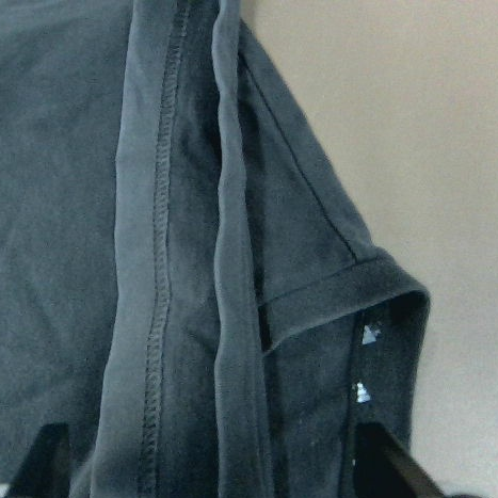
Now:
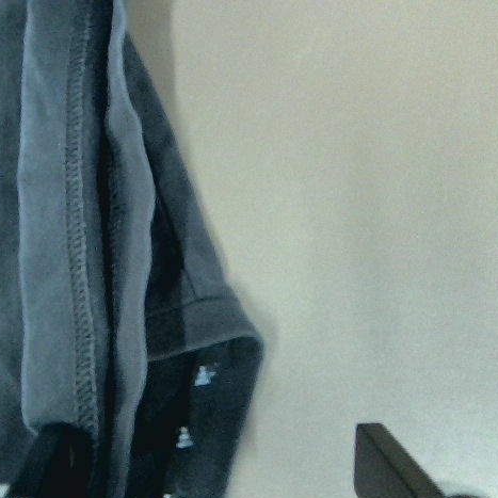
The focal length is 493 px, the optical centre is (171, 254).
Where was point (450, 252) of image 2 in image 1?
out of view
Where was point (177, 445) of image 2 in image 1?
[355, 397]
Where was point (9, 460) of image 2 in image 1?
[209, 419]
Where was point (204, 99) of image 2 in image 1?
[323, 79]
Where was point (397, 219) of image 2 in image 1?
out of view
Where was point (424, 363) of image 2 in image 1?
out of view
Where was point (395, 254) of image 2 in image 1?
out of view
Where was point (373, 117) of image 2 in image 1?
[484, 81]
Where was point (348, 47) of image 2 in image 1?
[449, 18]
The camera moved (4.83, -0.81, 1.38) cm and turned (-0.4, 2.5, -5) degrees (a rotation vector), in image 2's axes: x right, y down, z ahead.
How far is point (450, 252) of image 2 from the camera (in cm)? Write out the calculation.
Same point in image 1: out of view, so can't triangulate
Depth ≈ 19.0 cm
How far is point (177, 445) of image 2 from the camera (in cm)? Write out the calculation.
Same point in image 1: (355, 397)
Lens distortion: small
Corrected for the turn = (355, 397) rotated by (0.4, -2.5, 5) degrees = (318, 406)
Disparity in x = 318 − 177 = 141 px
Pixels from centre = 318 − 171 = 147 px
Depth = (focal length × move right − pixels from centre × move ahead) / disparity = (493 × 4.83 − 147 × 1.38) / 141 = (2381.19 − 202.86) / 141 = 2178.33 / 141 = 15.4 cm
